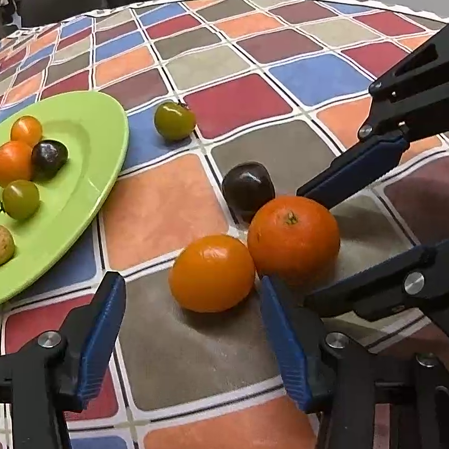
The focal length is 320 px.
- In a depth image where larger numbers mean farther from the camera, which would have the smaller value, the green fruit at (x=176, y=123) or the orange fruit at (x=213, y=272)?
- The orange fruit
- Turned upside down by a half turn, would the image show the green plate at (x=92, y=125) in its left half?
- No
